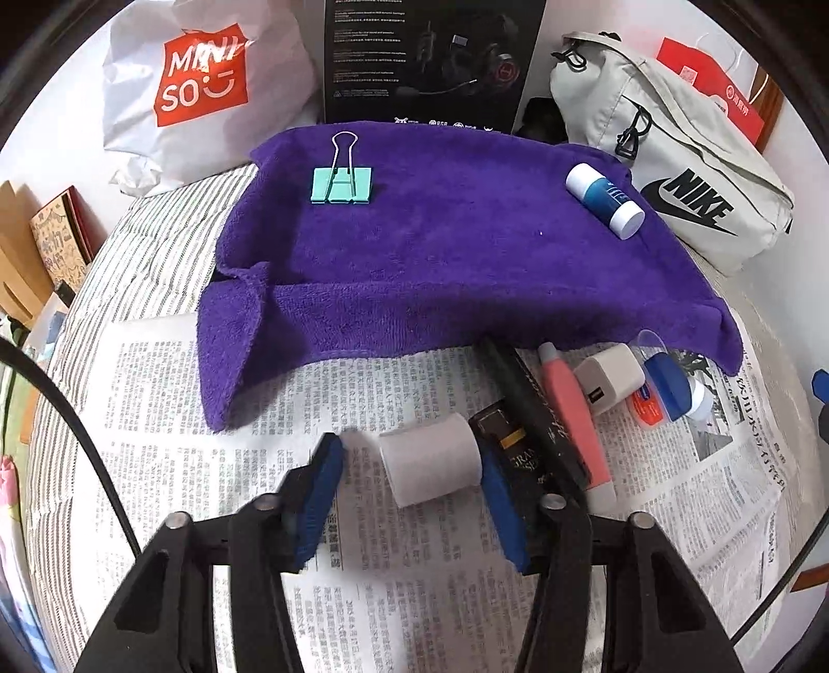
Operator: If this photo were mirrored by mistake, on which side of the mint binder clip would the pink tube appear, left or right?
Robot: Left.
Operator: Which way, leftward or rightward in the camera's view, must the white charger plug be slid to knock into the short white cylinder located at (430, 461)?
Robot: Leftward.
Operator: Cutting the photo along a vertical line between the pink tube and the short white cylinder located at (430, 461), which half, left or right, would the short white cylinder located at (430, 461) end up in?
Robot: Left.
Operator: Imagine wiping the image blank with a sideways stroke beginning at the right border. Does the white charger plug vanish ahead of the centre point?
Robot: Yes.
Operator: If this photo were flipped left-to-right, would the blue-and-white bottle located at (604, 200) be to the right or left of the mint binder clip?
Robot: Left.
